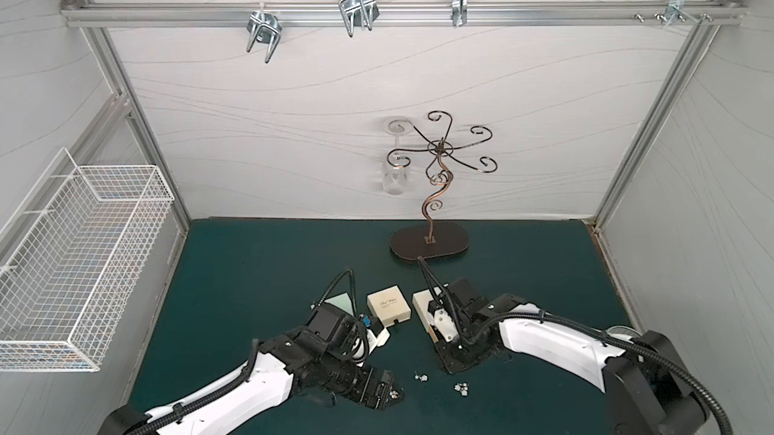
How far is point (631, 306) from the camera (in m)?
1.13
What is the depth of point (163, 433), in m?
0.44
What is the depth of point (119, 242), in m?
0.66
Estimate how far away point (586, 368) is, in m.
0.53
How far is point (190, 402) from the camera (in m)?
0.47
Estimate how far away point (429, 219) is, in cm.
111.8
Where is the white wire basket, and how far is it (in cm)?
(107, 223), 79.0 cm
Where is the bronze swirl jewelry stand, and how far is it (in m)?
(442, 164), 0.988 m
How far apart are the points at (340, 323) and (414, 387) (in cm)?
33.5
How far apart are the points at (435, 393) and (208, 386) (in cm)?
53.8
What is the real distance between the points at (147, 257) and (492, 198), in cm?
84.1
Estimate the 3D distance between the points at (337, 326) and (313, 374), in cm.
8.3
